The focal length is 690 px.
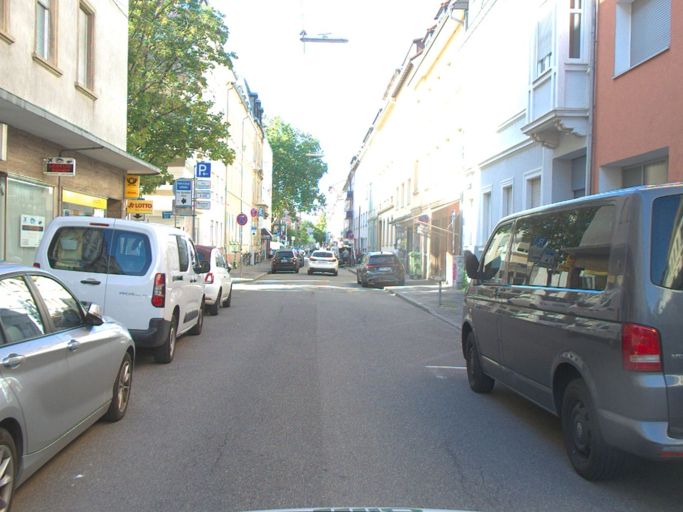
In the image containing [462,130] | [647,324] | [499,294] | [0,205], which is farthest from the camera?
[462,130]

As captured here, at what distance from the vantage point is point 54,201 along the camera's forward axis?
612 inches

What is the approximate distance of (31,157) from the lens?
14288mm

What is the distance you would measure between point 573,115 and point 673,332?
37.8ft

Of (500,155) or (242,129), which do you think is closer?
(500,155)

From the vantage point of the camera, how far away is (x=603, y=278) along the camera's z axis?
457 cm

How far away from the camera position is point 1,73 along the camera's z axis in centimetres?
1284

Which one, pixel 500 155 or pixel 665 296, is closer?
pixel 665 296

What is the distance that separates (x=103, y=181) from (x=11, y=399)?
1635 cm

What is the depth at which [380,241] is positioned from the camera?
201ft

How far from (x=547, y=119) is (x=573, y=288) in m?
10.9

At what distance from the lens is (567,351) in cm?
512

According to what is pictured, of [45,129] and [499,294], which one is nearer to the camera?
[499,294]

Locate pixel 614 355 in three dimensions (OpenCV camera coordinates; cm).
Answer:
(174, 60, 443)

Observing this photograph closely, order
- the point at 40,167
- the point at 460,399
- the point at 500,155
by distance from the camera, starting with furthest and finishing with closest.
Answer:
the point at 500,155, the point at 40,167, the point at 460,399

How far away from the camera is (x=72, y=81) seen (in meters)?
16.7

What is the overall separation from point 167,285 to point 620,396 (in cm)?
586

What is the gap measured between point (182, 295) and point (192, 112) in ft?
71.5

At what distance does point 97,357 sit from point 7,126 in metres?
8.19

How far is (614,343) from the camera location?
14.5ft

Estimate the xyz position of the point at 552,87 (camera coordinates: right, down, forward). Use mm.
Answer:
(4672, -3563, 15346)

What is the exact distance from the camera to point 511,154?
20.7 m

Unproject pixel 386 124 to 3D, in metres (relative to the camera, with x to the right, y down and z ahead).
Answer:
(3.70, -10.45, 57.37)
